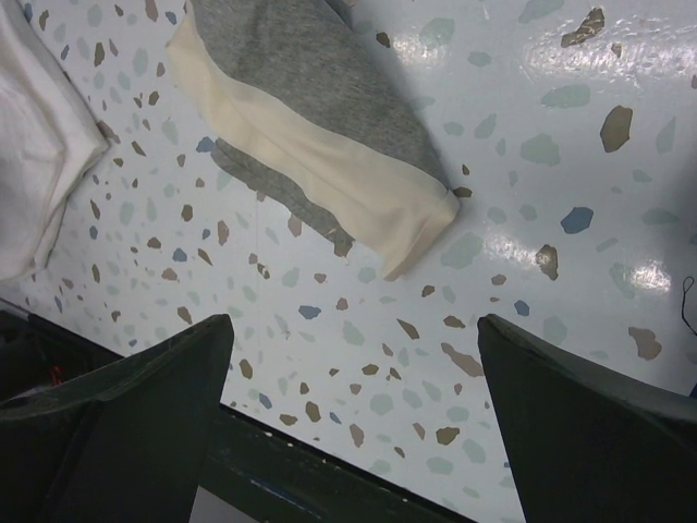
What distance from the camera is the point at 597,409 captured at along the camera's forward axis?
0.076 m

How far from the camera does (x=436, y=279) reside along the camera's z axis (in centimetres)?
26.2

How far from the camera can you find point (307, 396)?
0.344 metres

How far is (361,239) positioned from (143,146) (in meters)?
0.211

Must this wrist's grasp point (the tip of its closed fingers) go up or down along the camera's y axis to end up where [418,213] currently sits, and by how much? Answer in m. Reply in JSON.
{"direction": "up", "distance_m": 0.048}

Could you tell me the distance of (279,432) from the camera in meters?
0.373

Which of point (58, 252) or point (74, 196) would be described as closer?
point (74, 196)

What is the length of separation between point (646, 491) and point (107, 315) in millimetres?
495

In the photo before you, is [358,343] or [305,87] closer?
[305,87]

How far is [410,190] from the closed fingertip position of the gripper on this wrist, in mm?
105

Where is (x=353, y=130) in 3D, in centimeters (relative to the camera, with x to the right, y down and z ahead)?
(-0.2, -7.7, 23.9)

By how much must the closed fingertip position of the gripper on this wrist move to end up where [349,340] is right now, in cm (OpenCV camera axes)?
(-0.4, 3.4, 15.8)

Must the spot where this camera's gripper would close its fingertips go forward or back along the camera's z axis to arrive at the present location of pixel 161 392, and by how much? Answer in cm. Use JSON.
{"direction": "back", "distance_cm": 5.4}

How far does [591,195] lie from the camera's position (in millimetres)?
210

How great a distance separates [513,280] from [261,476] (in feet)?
0.988

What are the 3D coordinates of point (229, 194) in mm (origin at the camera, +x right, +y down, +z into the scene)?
(-96, -55, 321)

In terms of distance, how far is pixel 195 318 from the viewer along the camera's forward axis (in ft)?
1.254

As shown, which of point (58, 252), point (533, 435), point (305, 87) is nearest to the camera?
point (533, 435)

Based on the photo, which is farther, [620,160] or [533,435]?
[620,160]

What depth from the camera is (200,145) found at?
0.320 m

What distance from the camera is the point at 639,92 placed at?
19.0 cm

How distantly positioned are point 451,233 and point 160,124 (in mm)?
244

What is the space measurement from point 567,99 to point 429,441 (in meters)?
0.230

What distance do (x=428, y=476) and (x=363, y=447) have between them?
0.054 m

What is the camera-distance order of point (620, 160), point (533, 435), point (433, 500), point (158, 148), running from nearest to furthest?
point (533, 435) < point (620, 160) < point (433, 500) < point (158, 148)

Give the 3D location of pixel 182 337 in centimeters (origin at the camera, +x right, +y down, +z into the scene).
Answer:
(-4.7, 1.8, 11.4)

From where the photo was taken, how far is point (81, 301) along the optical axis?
1.535 feet
